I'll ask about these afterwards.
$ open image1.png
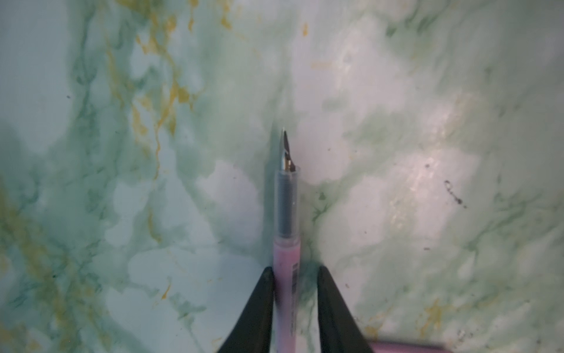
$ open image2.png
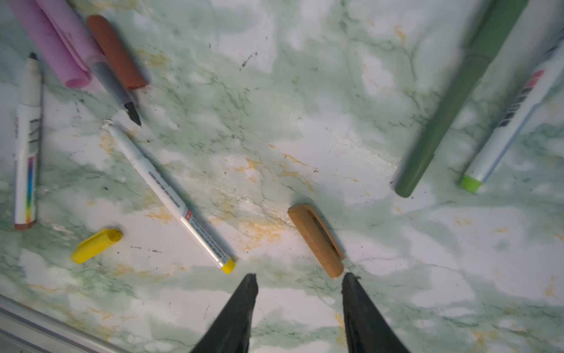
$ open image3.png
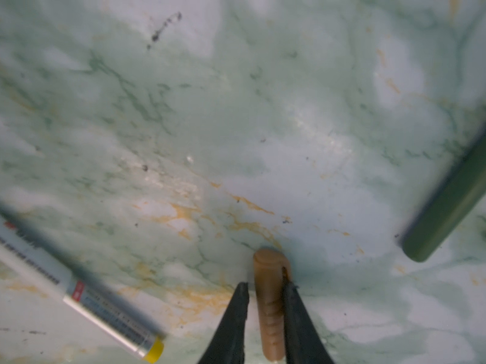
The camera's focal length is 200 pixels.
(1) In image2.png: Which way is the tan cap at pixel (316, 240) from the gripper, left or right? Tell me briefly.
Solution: Relative to the end effector, the tan cap at pixel (316, 240) falls on the right.
